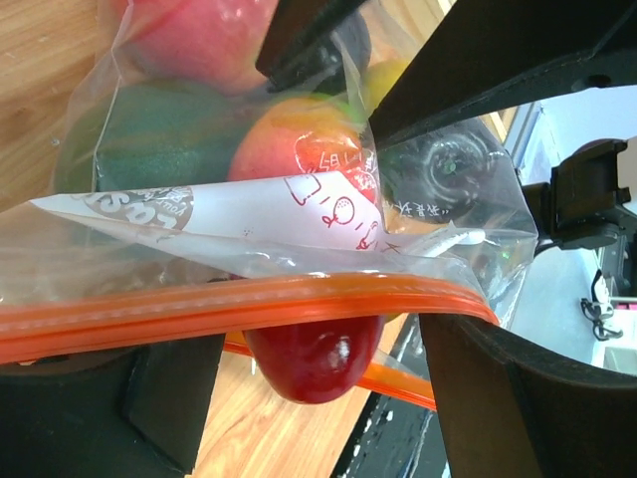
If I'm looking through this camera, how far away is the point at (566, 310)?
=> 63.7 cm.
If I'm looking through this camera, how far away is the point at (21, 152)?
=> 15.8 cm.
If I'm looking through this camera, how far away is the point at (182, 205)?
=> 9.5 cm.
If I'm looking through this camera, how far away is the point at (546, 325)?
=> 56.9 cm.
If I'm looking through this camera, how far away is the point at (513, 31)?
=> 11.6 cm.
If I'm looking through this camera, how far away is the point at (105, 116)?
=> 13.9 cm.
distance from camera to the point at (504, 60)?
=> 11.7 cm.
